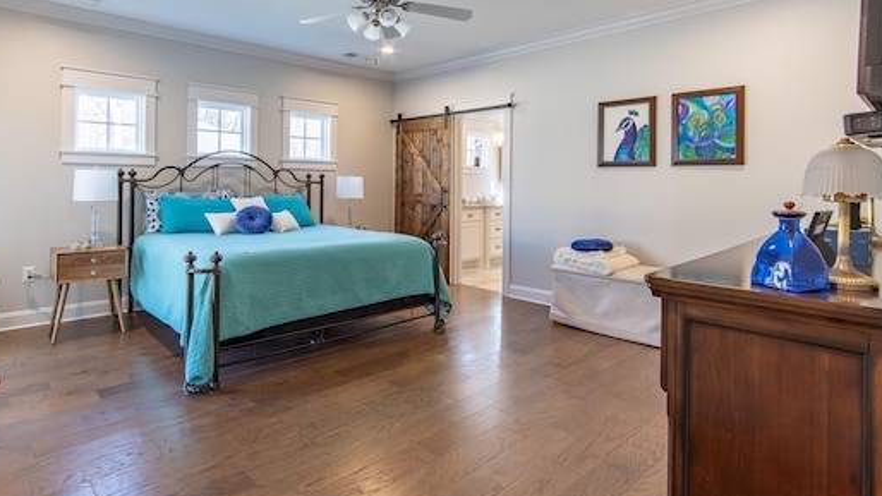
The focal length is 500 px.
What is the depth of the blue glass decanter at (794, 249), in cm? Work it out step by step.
Edges: (791, 203), (791, 293)
Physical size ≈ 22.8 cm
Apparent size = 293 − 203 = 90 px
Distance from the camera = focal length × physical size / apparent size = 500 × 22.8 / 90 = 126.7 cm
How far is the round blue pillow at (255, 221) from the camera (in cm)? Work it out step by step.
Edges: (234, 219), (272, 219)
Physical size ≈ 35.8 cm
Apparent size = 272 − 234 = 38 px
Distance from the camera = focal length × physical size / apparent size = 500 × 35.8 / 38 = 471.1 cm
